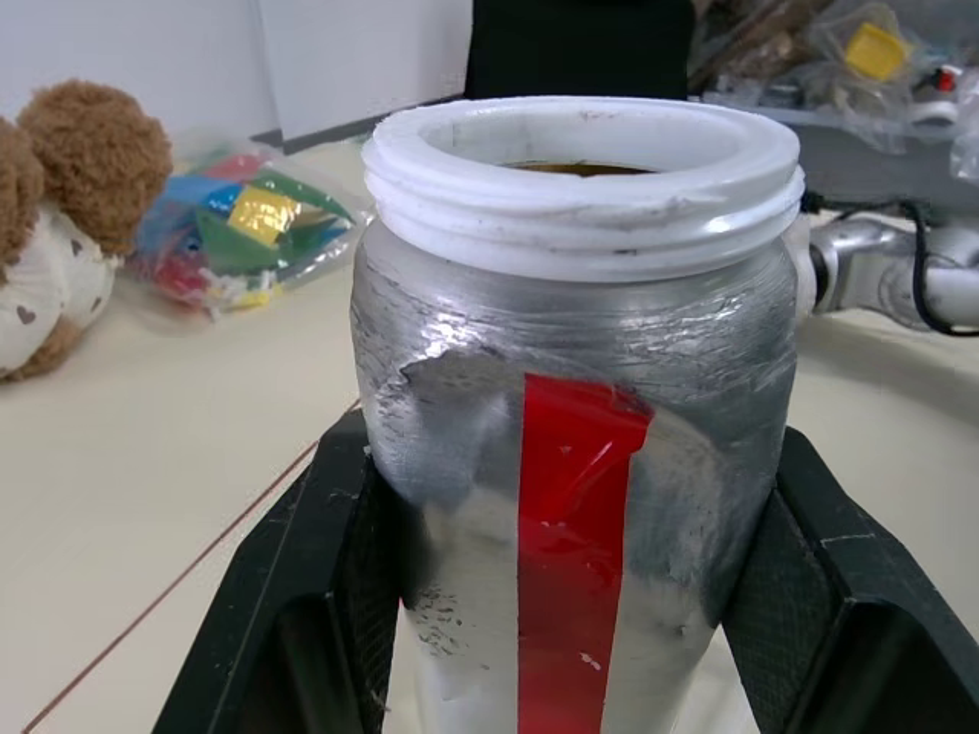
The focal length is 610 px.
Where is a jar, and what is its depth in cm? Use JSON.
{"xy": [575, 343], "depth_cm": 5.6}
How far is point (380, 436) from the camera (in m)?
0.068
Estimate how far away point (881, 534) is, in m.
0.063
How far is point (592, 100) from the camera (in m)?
0.077
